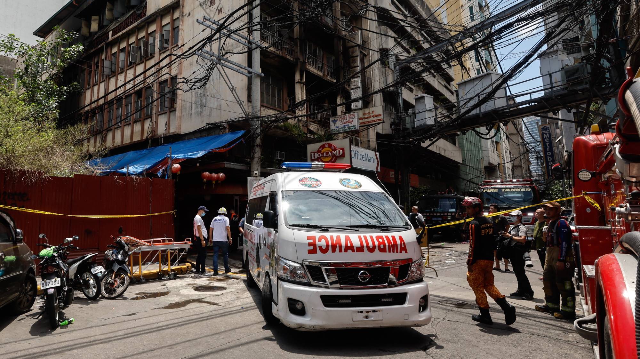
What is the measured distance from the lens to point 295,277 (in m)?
4.34

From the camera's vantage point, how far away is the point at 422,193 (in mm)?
22625

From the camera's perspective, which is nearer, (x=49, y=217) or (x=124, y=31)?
(x=49, y=217)

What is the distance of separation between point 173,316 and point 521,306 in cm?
592

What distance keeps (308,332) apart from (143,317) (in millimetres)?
2840

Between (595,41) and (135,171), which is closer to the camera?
(595,41)

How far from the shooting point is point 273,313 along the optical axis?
4770 mm

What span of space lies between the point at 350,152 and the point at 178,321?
38.0 ft

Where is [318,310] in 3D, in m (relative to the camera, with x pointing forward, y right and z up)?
(4.12, -0.01, -1.49)

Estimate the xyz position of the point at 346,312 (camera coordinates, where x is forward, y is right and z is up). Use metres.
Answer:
(4.14, 0.31, -1.52)

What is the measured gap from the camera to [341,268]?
4270 mm

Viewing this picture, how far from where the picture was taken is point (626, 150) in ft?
7.46

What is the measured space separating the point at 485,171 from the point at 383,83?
29340 millimetres

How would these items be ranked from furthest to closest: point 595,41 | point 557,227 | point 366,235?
point 595,41 > point 557,227 > point 366,235

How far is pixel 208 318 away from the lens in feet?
18.7

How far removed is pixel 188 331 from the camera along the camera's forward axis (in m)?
5.03

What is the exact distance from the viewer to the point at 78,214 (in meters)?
9.27

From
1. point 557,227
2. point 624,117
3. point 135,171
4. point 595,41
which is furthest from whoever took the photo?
point 135,171

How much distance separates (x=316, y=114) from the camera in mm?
20297

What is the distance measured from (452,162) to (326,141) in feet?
61.4

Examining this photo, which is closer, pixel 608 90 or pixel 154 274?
pixel 154 274

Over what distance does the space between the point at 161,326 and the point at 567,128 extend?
24.1 m

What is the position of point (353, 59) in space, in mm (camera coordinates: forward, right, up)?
(22250, 2052, 7354)
